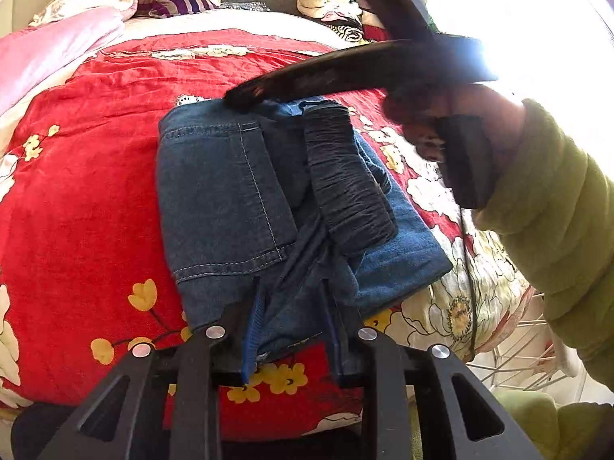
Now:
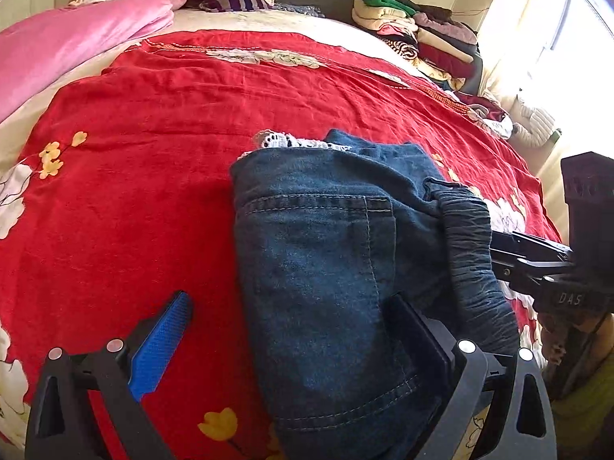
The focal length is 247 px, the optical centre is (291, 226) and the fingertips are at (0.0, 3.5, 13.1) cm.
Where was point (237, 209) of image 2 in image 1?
[158, 144]
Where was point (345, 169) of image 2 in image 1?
[230, 109]
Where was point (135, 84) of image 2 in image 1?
[93, 86]
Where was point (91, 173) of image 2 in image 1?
[64, 149]
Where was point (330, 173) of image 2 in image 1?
[219, 112]
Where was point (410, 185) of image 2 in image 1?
[276, 109]
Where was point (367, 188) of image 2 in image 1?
[243, 117]
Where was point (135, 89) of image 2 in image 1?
[94, 89]
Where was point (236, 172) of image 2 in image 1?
[160, 125]
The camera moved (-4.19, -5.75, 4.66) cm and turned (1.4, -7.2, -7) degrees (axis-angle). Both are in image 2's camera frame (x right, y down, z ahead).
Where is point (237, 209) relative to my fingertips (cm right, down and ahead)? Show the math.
Match in image 1: (158, 144)
Lens distortion: too large to triangulate
Estimated depth ≈ 11.9 cm
Right of the camera = (x - centre x) × depth / focal length = (237 - 291) × 11.9 / 247 = -2.6 cm
Down from the camera = (y - centre y) × depth / focal length = (209 - 226) × 11.9 / 247 = -0.8 cm
From the fingertips = (right, down, depth) - fingertips = (-2.6, -0.8, 11.9) - (0.0, 3.5, 13.1) = (-2.6, -4.3, -1.2) cm
Between the fingers? no
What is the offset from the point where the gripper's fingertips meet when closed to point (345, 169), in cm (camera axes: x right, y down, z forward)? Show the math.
Match in image 1: (230, 109)
Lens distortion: too large to triangulate
Estimated depth ≈ 12.3 cm
Right of the camera = (x - centre x) × depth / focal length = (345 - 291) × 12.3 / 247 = 2.7 cm
Down from the camera = (y - centre y) × depth / focal length = (169 - 226) × 12.3 / 247 = -2.8 cm
From the fingertips = (right, down, depth) - fingertips = (2.7, -2.8, 12.3) - (0.0, 3.5, 13.1) = (2.7, -6.3, -0.8) cm
Between the fingers? no
